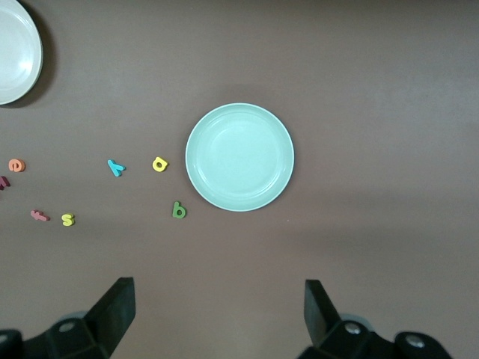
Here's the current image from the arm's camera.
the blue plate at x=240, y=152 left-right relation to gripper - right
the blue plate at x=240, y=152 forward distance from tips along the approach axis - 0.39 m
